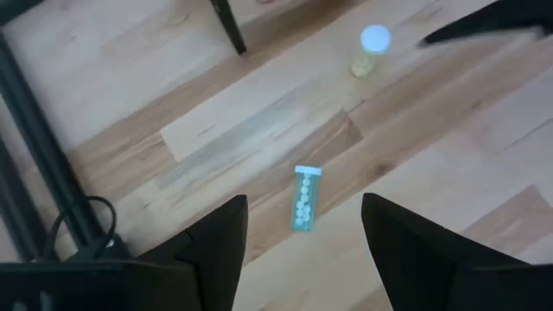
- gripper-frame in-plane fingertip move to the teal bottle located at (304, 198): 1.5 cm right and 7.8 cm down.
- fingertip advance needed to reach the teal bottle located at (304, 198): 15.4 cm.
